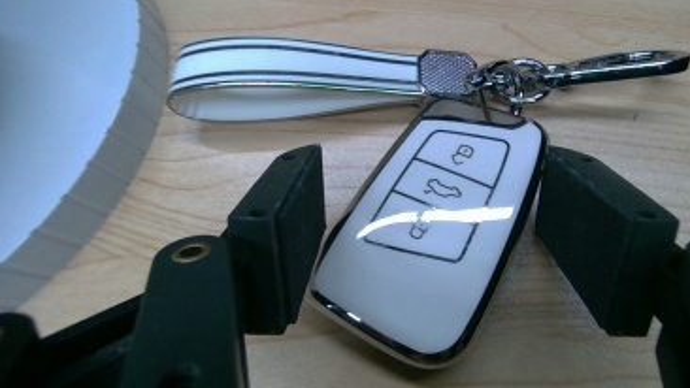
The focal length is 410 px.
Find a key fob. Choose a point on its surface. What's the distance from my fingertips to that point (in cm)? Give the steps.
Where the fingertips would meet: at (431, 185), depth: about 11.2 cm
Key fob: at (421, 242), depth: about 9.3 cm
Forward = object depth - fingertip depth = 9.3 - 11.2 = -1.9 cm
Right of the fingertips: about -0.4 cm
Down from the fingertips: about 1.2 cm
Distance = sqrt(forward^2 + right^2 + down^2) = sqrt((-1.9)^2 + (-0.4)^2 + 1.2^2) = 2.3 cm
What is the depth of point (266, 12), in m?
0.146
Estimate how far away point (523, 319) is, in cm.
9.9
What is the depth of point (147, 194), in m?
0.118
